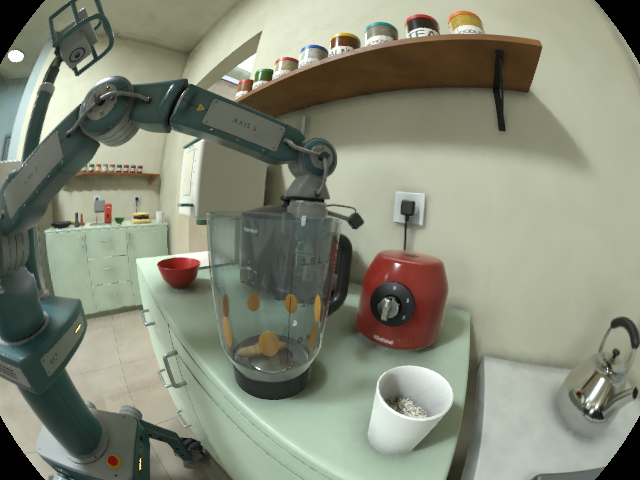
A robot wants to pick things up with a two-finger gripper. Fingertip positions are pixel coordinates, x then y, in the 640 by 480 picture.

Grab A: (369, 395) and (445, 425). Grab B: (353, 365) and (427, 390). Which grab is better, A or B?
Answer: A

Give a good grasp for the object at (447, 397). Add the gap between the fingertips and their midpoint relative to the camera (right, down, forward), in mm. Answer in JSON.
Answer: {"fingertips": [[361, 404], [442, 433]], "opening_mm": 90, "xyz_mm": [79, 174, 152]}

